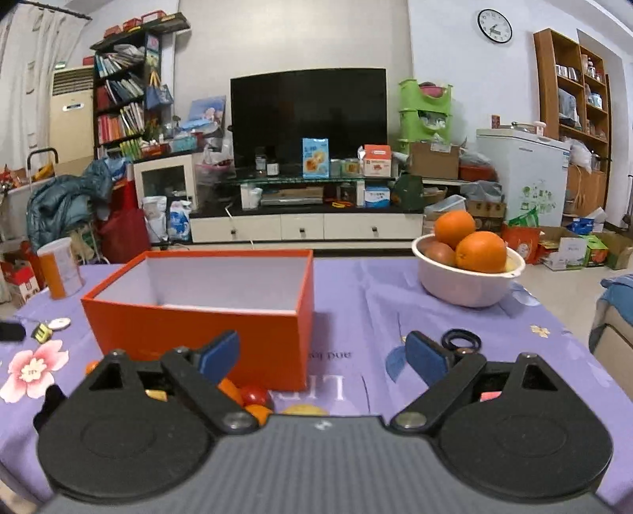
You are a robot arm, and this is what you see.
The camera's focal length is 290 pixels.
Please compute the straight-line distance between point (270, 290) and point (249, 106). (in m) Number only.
1.71

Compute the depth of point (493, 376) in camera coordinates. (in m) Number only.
0.08

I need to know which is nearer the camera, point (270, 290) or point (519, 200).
point (270, 290)

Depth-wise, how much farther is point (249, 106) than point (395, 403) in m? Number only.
1.42

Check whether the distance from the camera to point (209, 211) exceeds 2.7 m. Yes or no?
no

